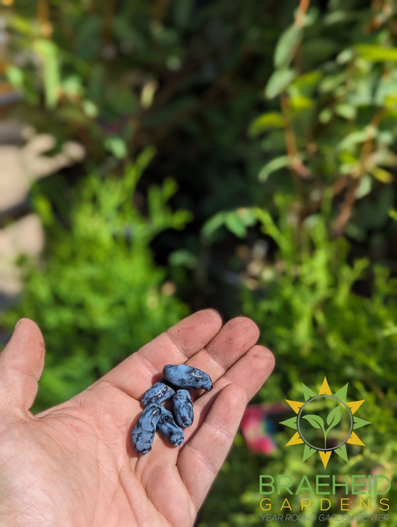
How much distance separates the camera from the elongated blue berry at x=145, y=429?
A. 35.0 cm
B. 70.1 cm
=> A.
Relative to the camera, is pixel x=123, y=290 farther off than pixel x=196, y=395?
A. Yes
B. No
=> A.
what's the real distance pixel x=304, y=198 to the elongated blue berry at x=145, y=429
A. 47.0 cm
B. 32.2 cm
C. 15.1 cm
D. 22.1 cm
=> D.
What's the depth of pixel x=304, y=198 in this frame?
A. 12.4 cm
B. 19.8 cm
C. 50.4 cm
D. 31.6 cm
=> C.
How much distance separates the camera from pixel x=127, y=8?
A. 76.7 cm
B. 50.2 cm
=> B.
Could you work out the distance between pixel x=127, y=8 and pixel x=196, y=395?
A. 14.0 cm
B. 27.7 cm
C. 54.7 cm
D. 108.0 cm
=> B.
